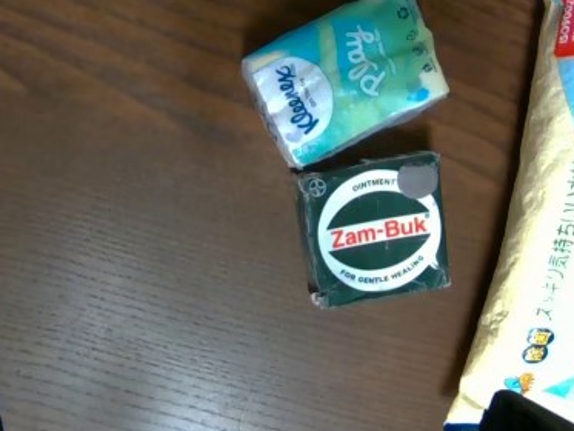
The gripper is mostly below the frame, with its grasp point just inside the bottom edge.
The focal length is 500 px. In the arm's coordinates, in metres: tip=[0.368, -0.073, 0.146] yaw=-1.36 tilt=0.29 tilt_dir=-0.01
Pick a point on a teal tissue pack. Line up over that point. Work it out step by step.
Teal tissue pack: at (345, 76)
Going straight down, the gripper lands at: (216, 257)
Offset right in the image ≈ 0.051 m
Offset up in the image ≈ 0.082 m
Image right, in the arm's axes = (cos(yaw), sin(yaw)) = (cos(-1.36), sin(-1.36)) = (0.209, -0.978)
Image up, in the arm's axes = (-sin(yaw), cos(yaw)) = (0.978, 0.209)
Move = offset right × image right + offset up × image up = 0.051 × (0.209, -0.978) + 0.082 × (0.978, 0.209) = (0.091, -0.033) m
Target = tip + move = (0.368, -0.073) + (0.091, -0.033) = (0.459, -0.106) m
Length of the move = √(0.091² + (-0.033)²) = 0.097 m
Lined up already (within 0.02 m)? 0.097 ≥ 0.02, so no
